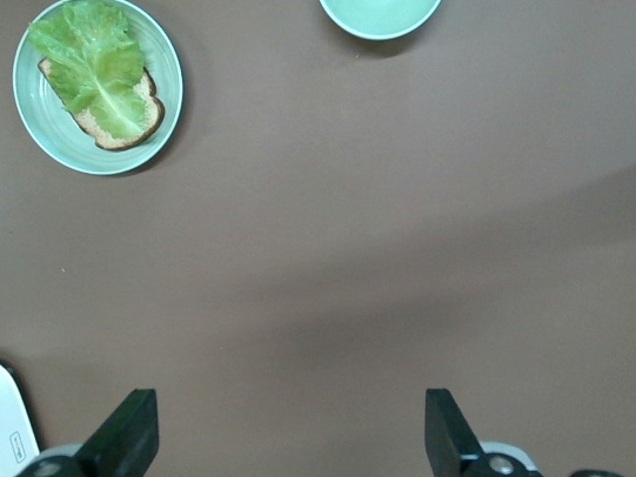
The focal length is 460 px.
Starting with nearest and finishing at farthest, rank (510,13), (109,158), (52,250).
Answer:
(510,13) → (109,158) → (52,250)

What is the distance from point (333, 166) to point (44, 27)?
1.158 ft

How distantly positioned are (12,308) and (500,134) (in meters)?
0.64

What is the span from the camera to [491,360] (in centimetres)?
55.2

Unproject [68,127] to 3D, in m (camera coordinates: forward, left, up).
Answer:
(0.531, 0.293, 0.131)

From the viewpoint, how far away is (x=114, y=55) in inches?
19.39

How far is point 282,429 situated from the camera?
1.930 feet

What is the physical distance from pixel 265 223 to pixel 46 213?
0.28 metres

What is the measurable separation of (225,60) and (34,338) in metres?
0.43

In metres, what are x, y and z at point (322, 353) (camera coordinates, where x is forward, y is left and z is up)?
(0.567, -0.006, -0.141)

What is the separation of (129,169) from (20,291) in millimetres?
229

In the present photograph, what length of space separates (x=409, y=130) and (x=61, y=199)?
0.43m

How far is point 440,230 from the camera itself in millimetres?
530

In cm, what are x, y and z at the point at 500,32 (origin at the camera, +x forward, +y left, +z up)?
(48.9, -20.0, 22.6)

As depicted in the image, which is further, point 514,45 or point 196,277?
point 196,277

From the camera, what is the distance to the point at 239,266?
0.56m

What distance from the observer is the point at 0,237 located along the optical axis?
57.3 centimetres

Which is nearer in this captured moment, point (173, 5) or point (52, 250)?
point (173, 5)

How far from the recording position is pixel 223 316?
22.37 inches

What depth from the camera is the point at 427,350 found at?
0.56 metres

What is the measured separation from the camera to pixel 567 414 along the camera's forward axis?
556mm

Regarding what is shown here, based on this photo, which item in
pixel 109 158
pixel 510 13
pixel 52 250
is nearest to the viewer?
pixel 510 13

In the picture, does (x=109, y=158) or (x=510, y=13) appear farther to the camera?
(x=109, y=158)
